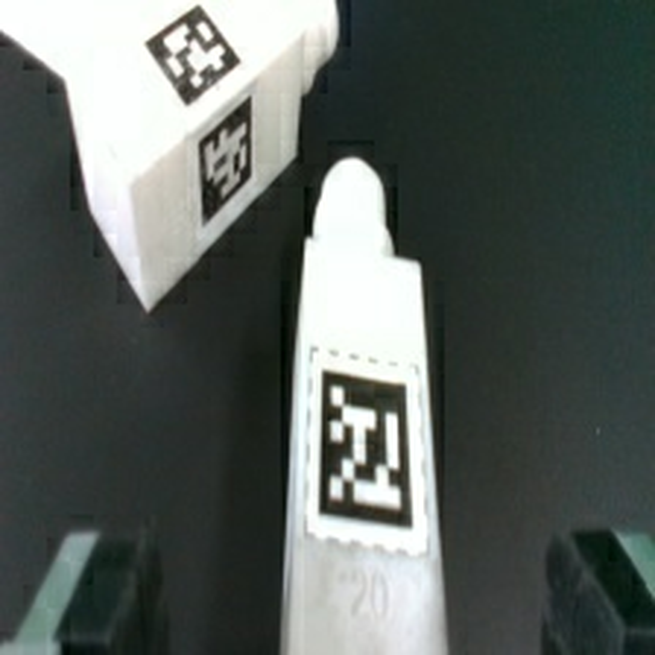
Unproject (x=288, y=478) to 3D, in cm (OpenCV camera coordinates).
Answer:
(-1.2, 2.4, 12.5)

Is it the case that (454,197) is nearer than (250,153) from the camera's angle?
No

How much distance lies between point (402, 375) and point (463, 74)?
124 millimetres

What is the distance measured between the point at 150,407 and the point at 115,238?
0.031m

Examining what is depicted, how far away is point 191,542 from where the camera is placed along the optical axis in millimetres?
115

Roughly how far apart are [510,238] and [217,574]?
12.2 centimetres

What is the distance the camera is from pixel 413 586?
0.089 metres

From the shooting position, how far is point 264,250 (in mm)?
151

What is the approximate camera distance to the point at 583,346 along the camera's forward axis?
15.9 cm

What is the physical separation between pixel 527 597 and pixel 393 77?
0.123m

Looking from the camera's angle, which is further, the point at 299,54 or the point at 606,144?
the point at 606,144

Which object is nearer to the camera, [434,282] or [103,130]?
[103,130]

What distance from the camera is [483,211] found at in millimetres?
174

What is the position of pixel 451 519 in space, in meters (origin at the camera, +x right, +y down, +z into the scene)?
(0.033, 0.031, 0.129)

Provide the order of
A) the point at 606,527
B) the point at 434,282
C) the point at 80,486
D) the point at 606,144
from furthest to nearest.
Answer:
the point at 606,144
the point at 434,282
the point at 606,527
the point at 80,486

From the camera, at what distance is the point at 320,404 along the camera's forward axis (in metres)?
0.100

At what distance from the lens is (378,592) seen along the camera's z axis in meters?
0.087

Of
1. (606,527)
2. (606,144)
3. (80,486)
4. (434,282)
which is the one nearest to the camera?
(80,486)

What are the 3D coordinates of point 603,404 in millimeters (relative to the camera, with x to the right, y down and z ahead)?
(89, 15, 151)

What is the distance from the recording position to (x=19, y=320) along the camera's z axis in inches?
5.05

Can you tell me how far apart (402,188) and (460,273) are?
0.028 metres

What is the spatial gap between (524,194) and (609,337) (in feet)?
0.139

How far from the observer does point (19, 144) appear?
0.149 metres
